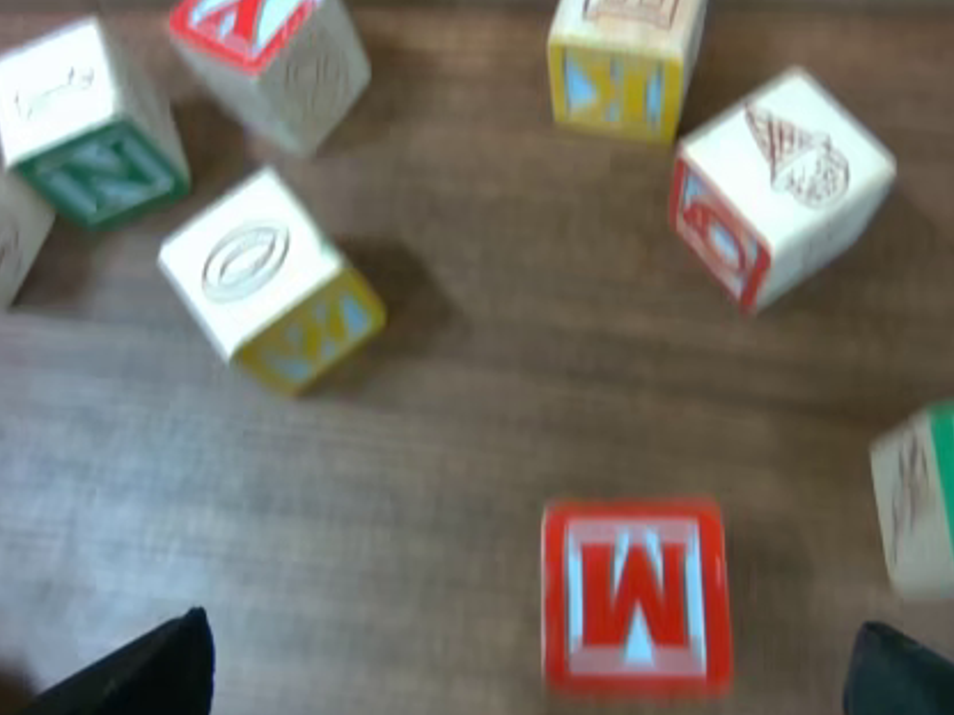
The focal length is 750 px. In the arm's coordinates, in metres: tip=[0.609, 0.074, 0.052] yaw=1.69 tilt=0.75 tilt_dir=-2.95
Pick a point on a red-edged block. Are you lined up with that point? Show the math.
Red-edged block: at (636, 594)
Where the gripper would land if it went straight down: (540, 652)
Error right in the picture ≈ 0.015 m
Error up in the picture ≈ 0.009 m
Picture right, in the arm's axes = (cos(yaw), sin(yaw)) = (cos(1.69), sin(1.69)) = (-0.119, 0.993)
Picture up, in the arm's axes = (-sin(yaw), cos(yaw)) = (-0.993, -0.119)
Move = error right × picture right + error up × picture up = 0.015 × (-0.119, 0.993) + 0.009 × (-0.993, -0.119) = (-0.011, 0.014) m
Goal = tip + move = (0.609, 0.074) + (-0.011, 0.014) = (0.598, 0.088) m
Length of the move = √((-0.011)² + 0.014²) = 0.018 m
Lined up (within 0.02 m)? 0.018 < 0.02, so yes
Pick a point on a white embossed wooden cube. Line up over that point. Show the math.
White embossed wooden cube: at (285, 305)
Where the gripper would land if it went straight down: (540, 652)
Error right in the picture ≈ -0.051 m
Error up in the picture ≈ 0.063 m
Picture right, in the arm's axes = (cos(yaw), sin(yaw)) = (cos(1.69), sin(1.69)) = (-0.119, 0.993)
Picture up, in the arm's axes = (-sin(yaw), cos(yaw)) = (-0.993, -0.119)
Move = error right × picture right + error up × picture up = -0.051 × (-0.119, 0.993) + 0.063 × (-0.993, -0.119) = (-0.056, -0.058) m
Goal = tip + move = (0.609, 0.074) + (-0.056, -0.058) = (0.553, 0.016) m
Length of the move = √((-0.056)² + (-0.058)²) = 0.081 m
Lined up to begin with (within 0.02 m)? 0.081 ≥ 0.02, so no
